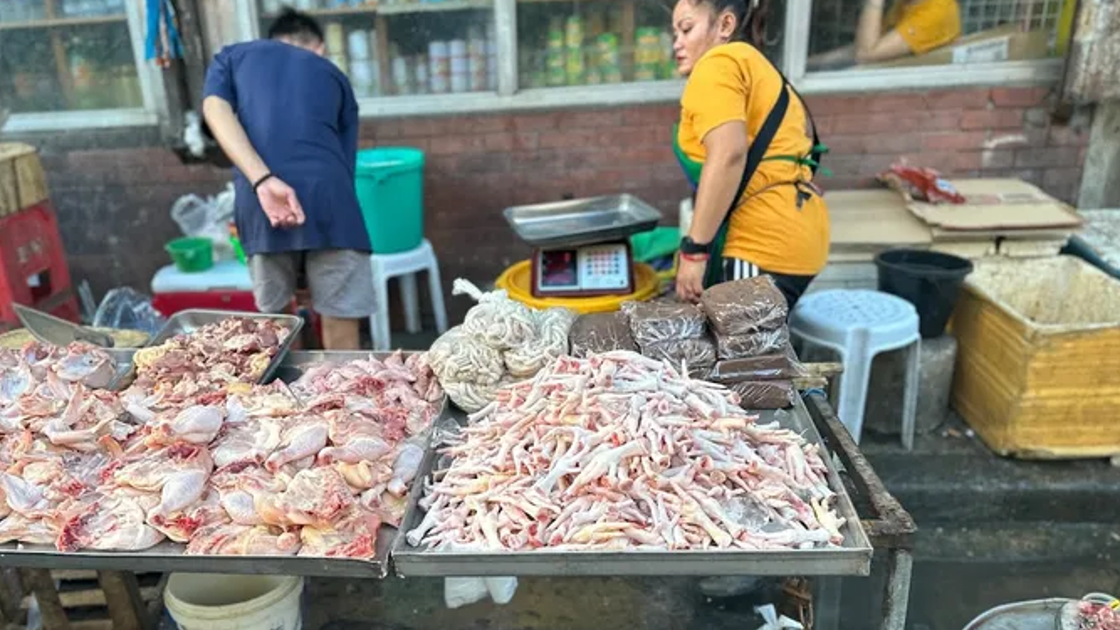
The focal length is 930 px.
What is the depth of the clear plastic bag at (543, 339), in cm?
305.5
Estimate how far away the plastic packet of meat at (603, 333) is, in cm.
309.8
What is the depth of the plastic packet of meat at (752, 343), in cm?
290.2
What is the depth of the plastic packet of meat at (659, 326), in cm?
299.8
